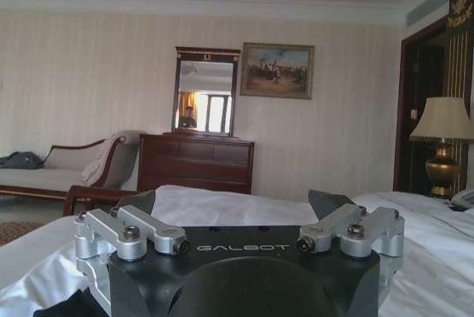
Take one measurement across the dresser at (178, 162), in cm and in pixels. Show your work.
True size ~ 109.9 cm
Endpoints: (139, 161), (252, 164)
Size in the image = sqrt((252 - 139)**2 + (164 - 161)**2) = 113 px
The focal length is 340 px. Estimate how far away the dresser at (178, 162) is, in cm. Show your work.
Depth = focal length * true size / size in the image = 340 * 109.9 / 113 = 330.7 cm
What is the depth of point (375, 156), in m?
3.514
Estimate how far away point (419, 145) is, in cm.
326.4
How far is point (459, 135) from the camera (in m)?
2.200
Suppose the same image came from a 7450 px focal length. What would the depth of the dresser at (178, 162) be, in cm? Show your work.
Depth = focal length * true size / size in the image = 7450 * 109.9 / 113 = 7245.6 cm
